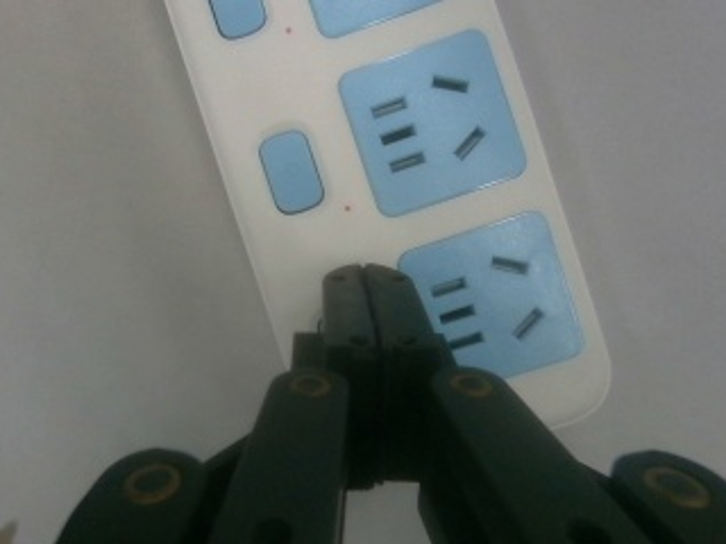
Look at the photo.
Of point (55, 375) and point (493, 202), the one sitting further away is point (55, 375).
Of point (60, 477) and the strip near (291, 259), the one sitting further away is point (60, 477).
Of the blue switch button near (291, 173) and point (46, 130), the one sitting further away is point (46, 130).
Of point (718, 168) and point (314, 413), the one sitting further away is point (718, 168).
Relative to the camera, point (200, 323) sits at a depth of 5.5 inches.
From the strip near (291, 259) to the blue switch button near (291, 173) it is 0.8 inches.
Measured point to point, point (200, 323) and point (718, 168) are 5.9 inches apart.
